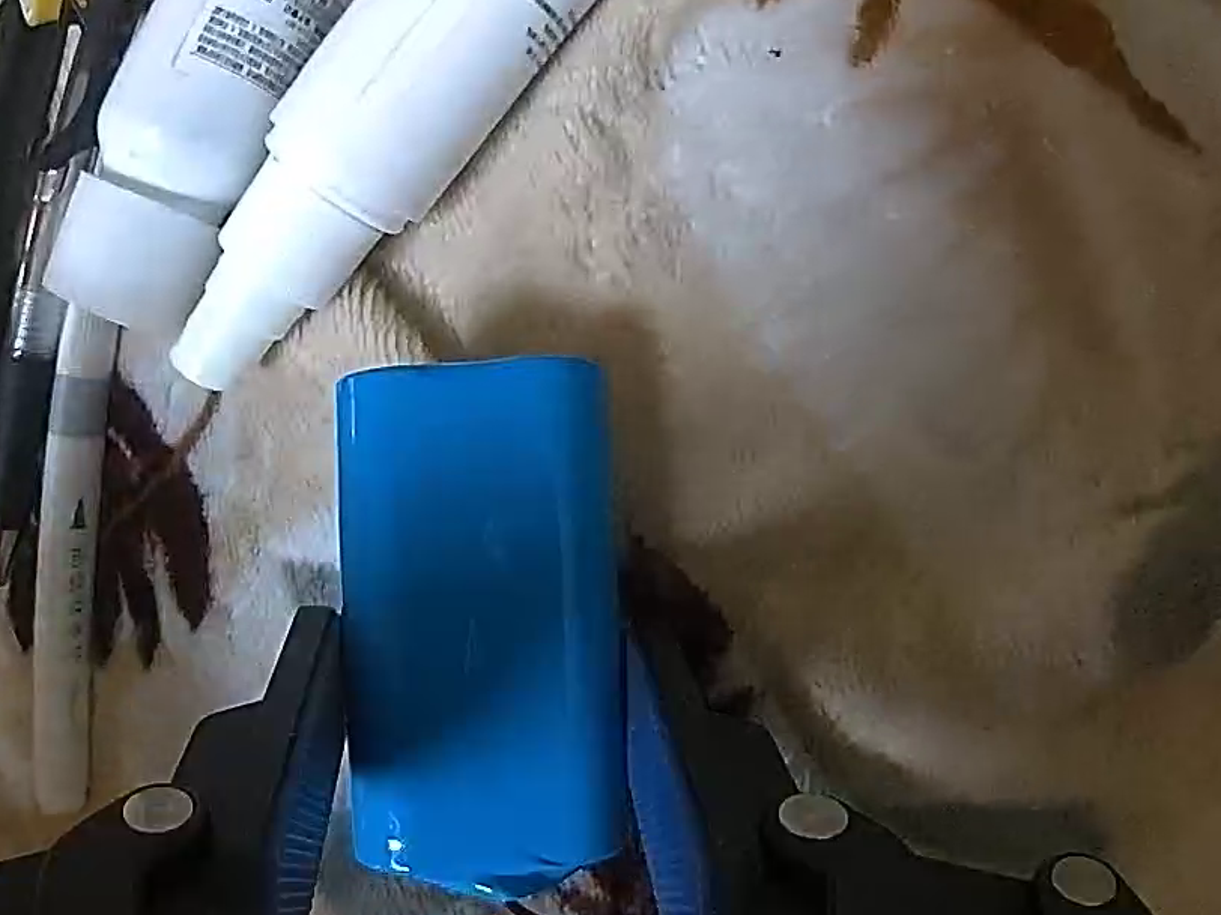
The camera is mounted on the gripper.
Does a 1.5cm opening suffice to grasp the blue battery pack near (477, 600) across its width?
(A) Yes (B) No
B
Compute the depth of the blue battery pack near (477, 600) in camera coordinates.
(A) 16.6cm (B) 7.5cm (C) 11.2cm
C
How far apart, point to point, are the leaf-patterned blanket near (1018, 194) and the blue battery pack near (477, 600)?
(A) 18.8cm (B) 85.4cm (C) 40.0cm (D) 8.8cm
D
